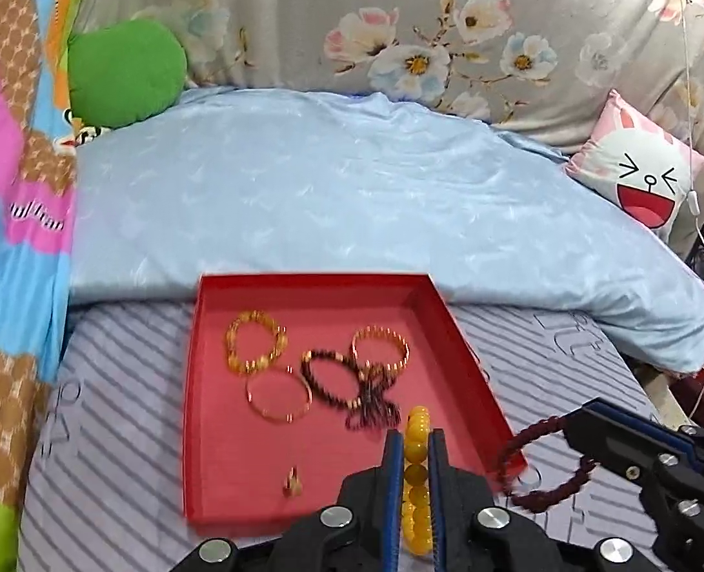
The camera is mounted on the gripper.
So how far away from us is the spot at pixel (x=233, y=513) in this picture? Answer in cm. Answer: Approximately 23.9cm.
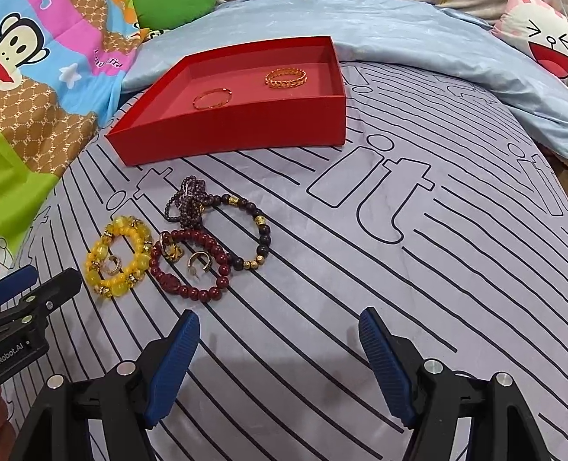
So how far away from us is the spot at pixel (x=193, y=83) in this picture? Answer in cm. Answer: Approximately 37.8cm.
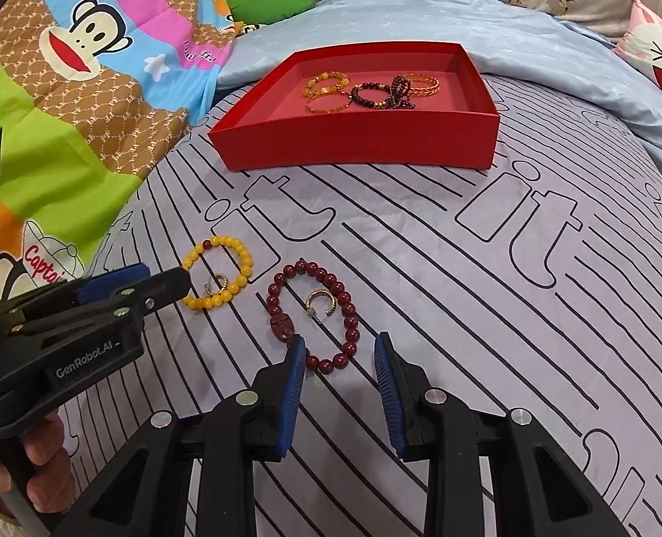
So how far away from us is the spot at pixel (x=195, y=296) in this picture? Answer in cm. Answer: Approximately 19.1cm.
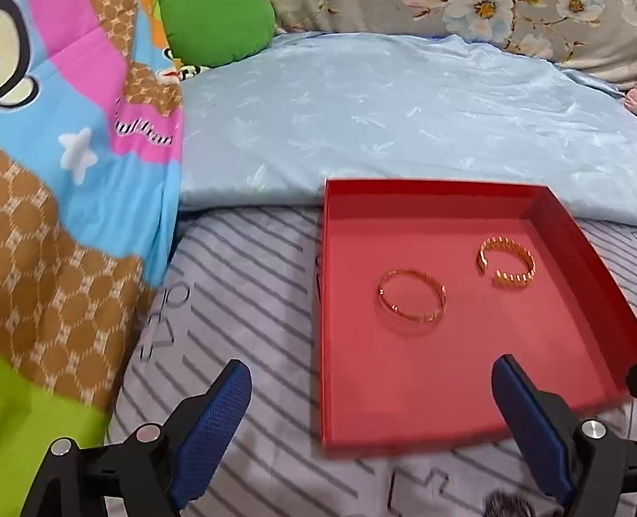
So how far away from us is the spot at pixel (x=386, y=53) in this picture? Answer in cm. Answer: Approximately 75.5cm.
